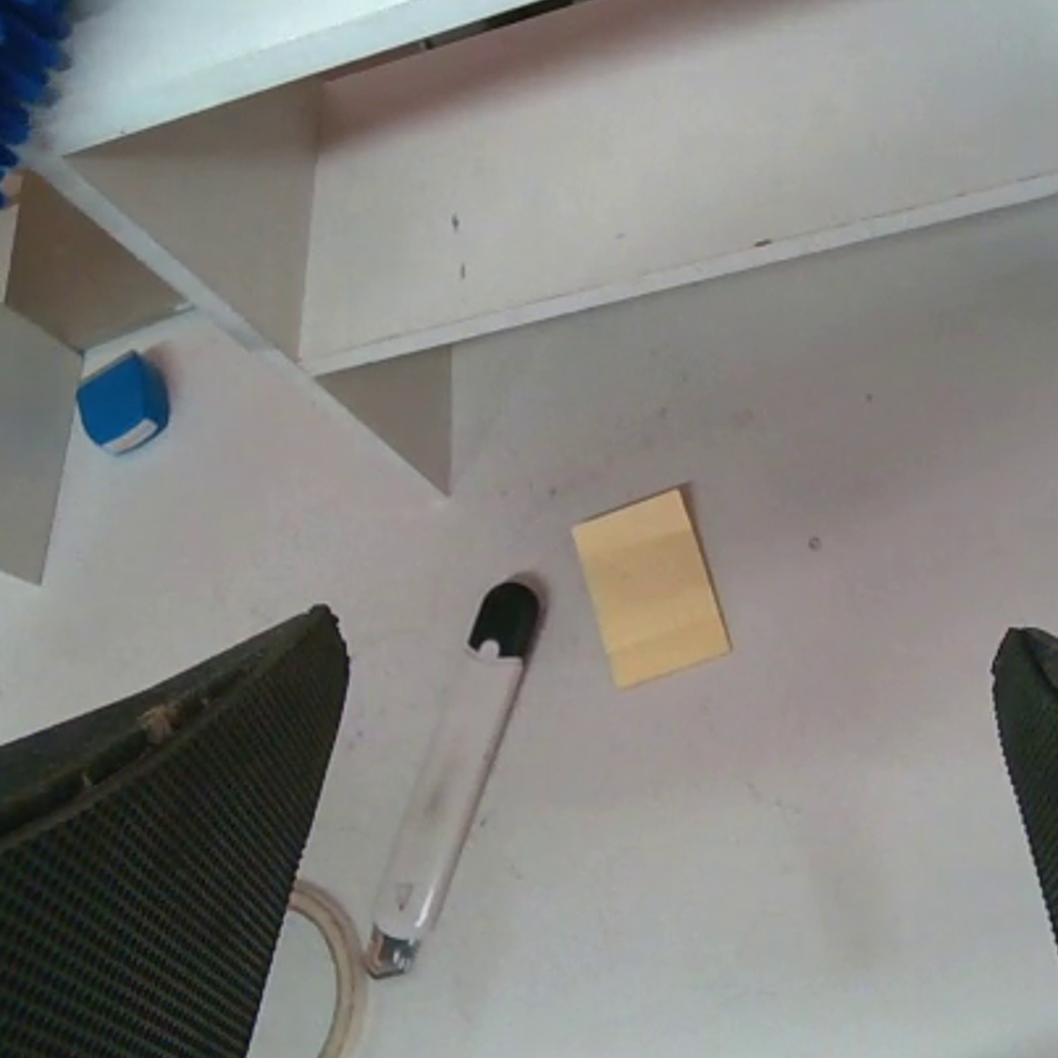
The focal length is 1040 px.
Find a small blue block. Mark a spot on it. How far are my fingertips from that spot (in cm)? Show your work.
Where the fingertips would meet: pixel (668, 644), depth ~ 14.9 cm
Small blue block: pixel (124, 395), depth ~ 57.0 cm
Forward = object depth - fingertip depth = 57.0 - 14.9 = 42.1 cm
Right of the fingertips ~ -30.5 cm
Down from the fingertips ~ -8.8 cm
Straight-line distance = sqrt(forward**2 + right**2 + down**2) = sqrt(42.1**2 + (-30.5)**2 + (-8.8)**2) = 52.7 cm
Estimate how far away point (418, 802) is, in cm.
43.1
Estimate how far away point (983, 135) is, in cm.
34.9
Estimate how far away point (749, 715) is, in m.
0.420
